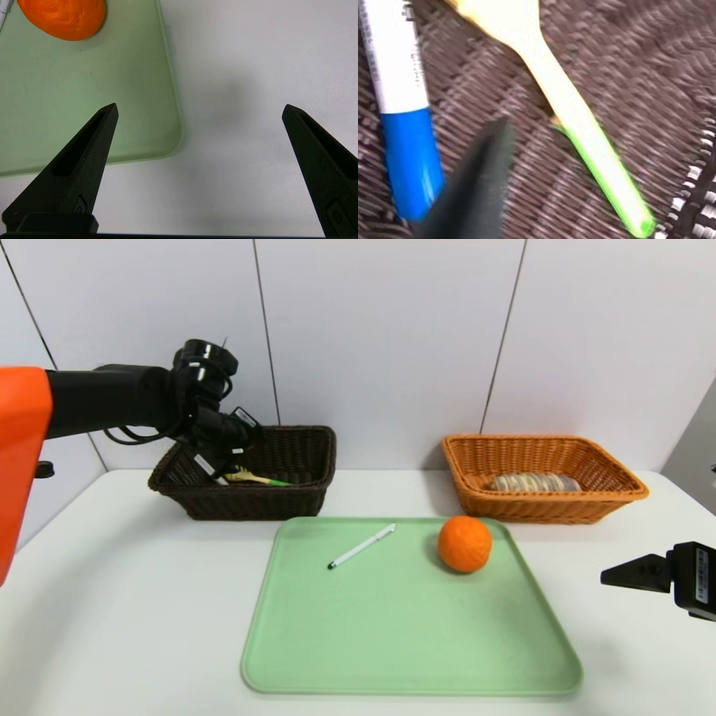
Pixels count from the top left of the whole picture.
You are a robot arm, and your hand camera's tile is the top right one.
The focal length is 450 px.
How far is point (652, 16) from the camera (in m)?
0.21
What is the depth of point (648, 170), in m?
0.25
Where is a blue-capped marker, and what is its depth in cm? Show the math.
Location: (387, 46)
Endpoints: (367, 59), (418, 48)
Size in the image = sqrt((418 - 367)^2 + (59 - 48)^2) = 52 px
Physical size ≈ 1.7 cm
Depth = focal length * physical size / size in the image = 450 * 1.7 / 52 = 14.7 cm
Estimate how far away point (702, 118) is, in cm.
26.5
